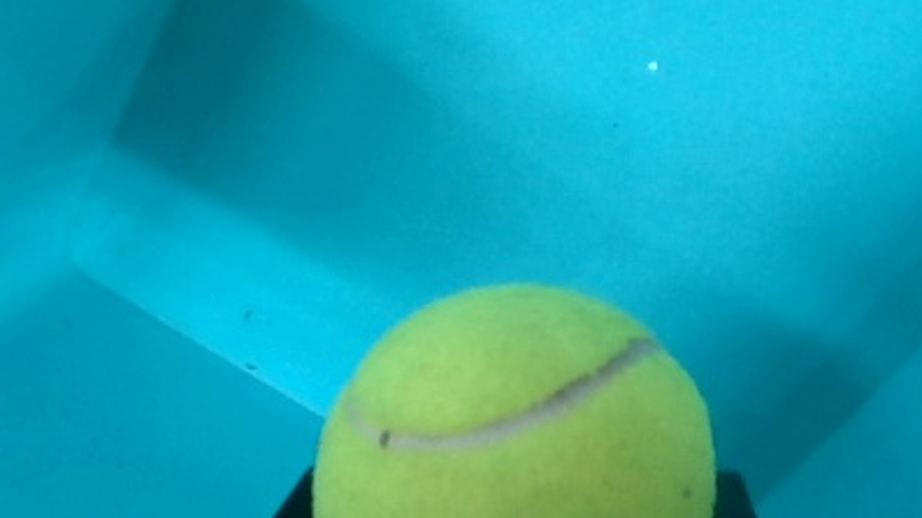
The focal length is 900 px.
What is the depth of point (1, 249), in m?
0.227
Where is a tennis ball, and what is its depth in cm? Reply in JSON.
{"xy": [519, 472], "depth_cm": 12.6}
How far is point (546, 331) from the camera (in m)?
0.139
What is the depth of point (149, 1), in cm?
22.2
